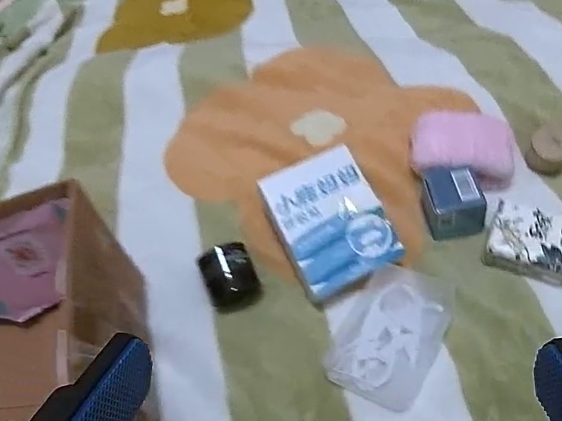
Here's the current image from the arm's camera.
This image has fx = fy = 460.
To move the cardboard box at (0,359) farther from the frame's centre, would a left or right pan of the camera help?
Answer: right
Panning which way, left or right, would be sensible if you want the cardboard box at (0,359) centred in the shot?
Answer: left
